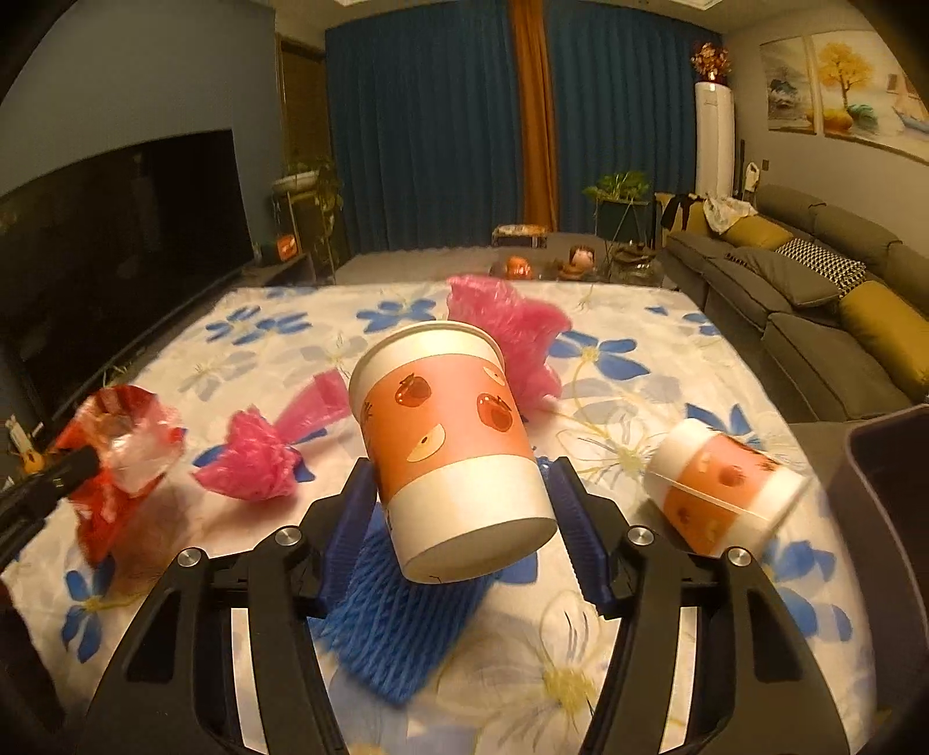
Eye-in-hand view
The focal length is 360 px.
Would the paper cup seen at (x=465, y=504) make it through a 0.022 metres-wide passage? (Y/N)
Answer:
N
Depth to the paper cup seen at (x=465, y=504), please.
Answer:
Roughly 8.8 centimetres.
